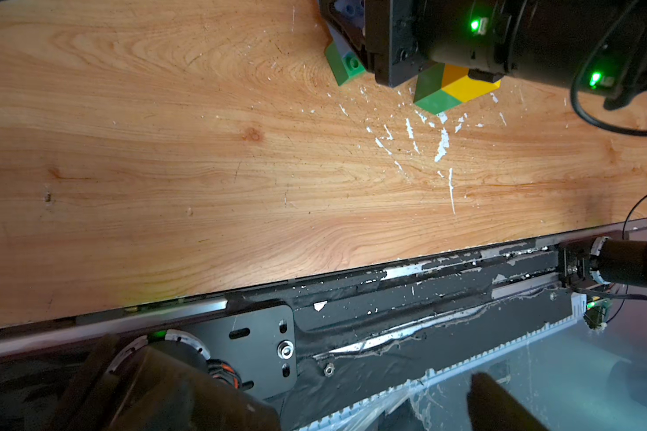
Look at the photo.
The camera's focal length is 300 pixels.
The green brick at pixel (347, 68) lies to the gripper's right.
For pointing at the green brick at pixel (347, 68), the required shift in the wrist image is up.
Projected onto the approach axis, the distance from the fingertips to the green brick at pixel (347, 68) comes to nine inches.
